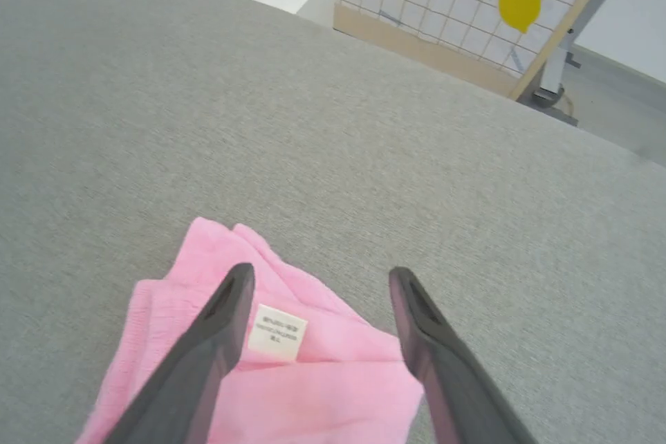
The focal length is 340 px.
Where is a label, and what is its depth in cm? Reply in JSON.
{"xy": [276, 332], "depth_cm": 18.2}
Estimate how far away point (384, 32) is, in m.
0.723
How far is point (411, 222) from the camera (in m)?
0.237
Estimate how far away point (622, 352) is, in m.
0.212
